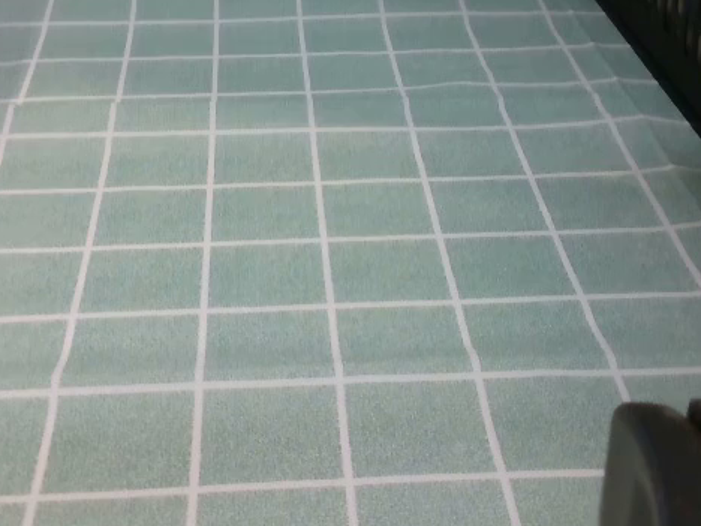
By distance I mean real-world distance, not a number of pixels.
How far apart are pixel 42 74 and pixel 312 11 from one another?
0.531ft

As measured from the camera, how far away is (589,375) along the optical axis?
0.333 m

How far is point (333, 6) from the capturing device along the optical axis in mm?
548

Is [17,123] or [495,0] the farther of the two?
[495,0]

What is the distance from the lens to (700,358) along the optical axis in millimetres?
341

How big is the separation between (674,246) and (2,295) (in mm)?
276

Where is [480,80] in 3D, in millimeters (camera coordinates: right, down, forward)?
(70, -98, 490)

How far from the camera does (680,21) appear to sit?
18.24 inches

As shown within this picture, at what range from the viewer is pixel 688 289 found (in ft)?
1.211

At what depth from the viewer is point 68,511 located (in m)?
0.286

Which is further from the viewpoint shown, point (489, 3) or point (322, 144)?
point (489, 3)

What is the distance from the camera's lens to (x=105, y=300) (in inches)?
14.04

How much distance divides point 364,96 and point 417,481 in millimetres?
239

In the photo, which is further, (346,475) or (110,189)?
(110,189)

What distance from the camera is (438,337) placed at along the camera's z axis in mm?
345

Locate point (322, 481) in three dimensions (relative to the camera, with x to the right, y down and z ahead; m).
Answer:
(-0.009, 0.070, 0.296)

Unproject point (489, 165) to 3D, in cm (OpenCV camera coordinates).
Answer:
(6.6, -4.6, 43.2)

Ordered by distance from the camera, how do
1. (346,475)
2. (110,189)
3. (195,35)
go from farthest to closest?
(195,35) > (110,189) > (346,475)

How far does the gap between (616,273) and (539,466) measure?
0.107m

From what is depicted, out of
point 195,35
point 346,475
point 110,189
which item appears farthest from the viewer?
point 195,35

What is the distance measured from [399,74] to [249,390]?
0.233 meters

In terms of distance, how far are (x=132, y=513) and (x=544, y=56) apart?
1.129ft

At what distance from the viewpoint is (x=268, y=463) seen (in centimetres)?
30.1
